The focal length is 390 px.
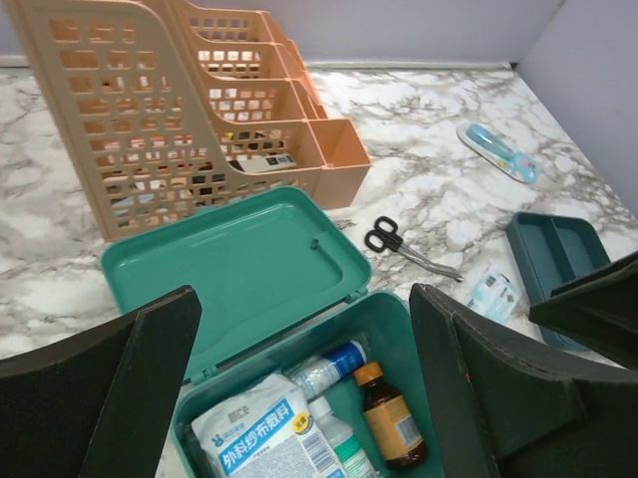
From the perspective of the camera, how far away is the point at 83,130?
1.009 ft

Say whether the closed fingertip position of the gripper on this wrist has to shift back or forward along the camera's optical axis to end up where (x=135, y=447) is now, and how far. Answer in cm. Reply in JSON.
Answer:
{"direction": "back", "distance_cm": 5.2}

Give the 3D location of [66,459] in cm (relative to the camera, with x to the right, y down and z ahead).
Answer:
(-4.8, 4.0, 7.2)

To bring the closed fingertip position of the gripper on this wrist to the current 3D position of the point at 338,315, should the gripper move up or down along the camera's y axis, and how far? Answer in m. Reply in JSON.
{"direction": "down", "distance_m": 0.042}

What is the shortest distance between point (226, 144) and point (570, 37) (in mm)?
783

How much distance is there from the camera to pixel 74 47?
0.250 m

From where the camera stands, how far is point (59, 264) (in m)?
0.418

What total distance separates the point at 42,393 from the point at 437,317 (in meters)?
0.097

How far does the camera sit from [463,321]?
0.336 ft

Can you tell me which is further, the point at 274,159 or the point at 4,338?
the point at 274,159

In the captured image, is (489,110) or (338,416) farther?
(489,110)

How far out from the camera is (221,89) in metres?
0.511

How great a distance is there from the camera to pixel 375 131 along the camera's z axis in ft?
2.156

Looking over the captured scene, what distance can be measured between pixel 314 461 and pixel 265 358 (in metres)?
0.094

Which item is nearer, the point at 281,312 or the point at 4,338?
the point at 281,312

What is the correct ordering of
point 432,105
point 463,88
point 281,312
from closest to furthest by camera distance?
point 281,312 < point 432,105 < point 463,88

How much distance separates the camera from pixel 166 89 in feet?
0.993

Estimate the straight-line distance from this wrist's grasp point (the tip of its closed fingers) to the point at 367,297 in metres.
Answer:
0.205

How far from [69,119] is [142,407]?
0.283 metres

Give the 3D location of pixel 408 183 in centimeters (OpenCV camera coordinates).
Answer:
(13.4, -9.5, 61.3)

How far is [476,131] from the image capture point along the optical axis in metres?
0.705

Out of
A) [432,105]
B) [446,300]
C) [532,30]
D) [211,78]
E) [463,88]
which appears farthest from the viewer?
[532,30]

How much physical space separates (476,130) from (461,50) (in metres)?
0.248

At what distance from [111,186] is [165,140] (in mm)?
84

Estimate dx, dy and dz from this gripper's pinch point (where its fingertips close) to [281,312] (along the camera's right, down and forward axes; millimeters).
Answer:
(-29, 41, 192)

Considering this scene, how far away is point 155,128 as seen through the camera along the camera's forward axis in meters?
0.334

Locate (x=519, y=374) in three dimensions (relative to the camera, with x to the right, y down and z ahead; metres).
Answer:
(0.035, 0.024, 0.070)
